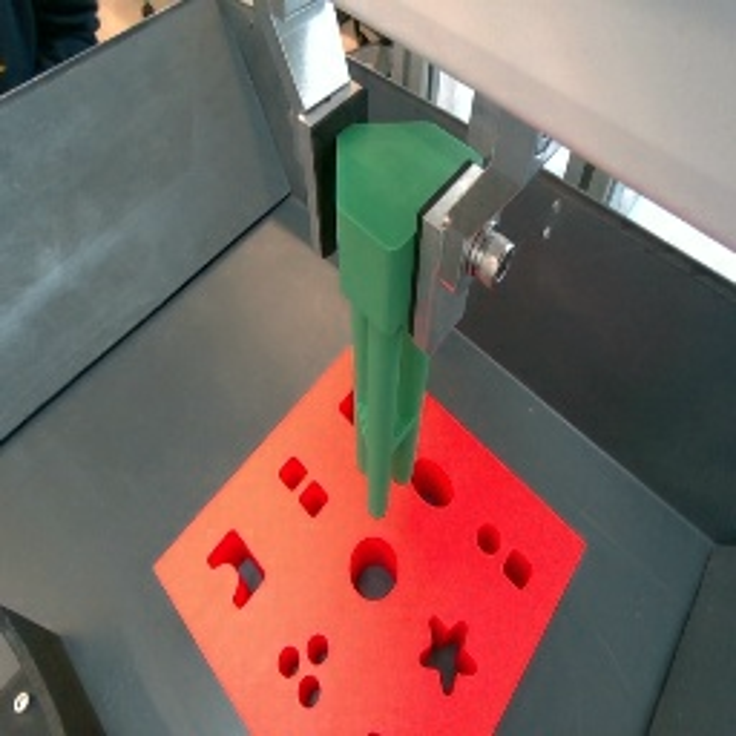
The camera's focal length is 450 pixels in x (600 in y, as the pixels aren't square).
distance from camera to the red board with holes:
31.4 cm
